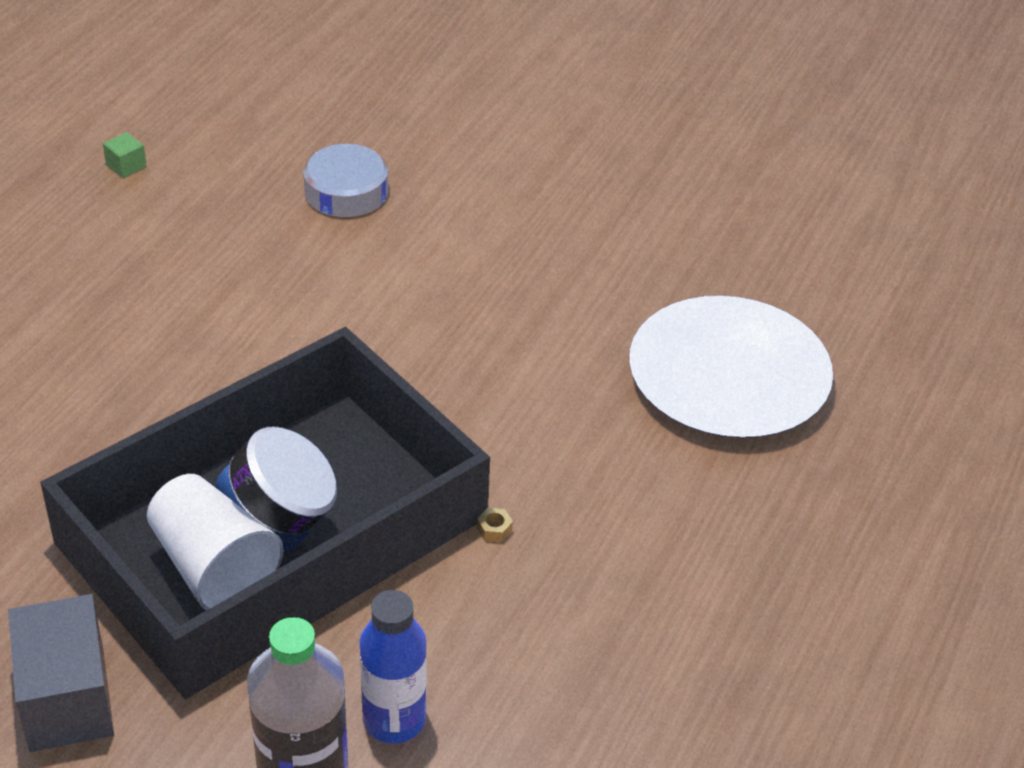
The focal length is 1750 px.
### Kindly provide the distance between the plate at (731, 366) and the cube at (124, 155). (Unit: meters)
around 0.7 m

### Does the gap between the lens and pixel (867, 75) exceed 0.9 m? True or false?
true

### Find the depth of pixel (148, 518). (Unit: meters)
around 1.4 m

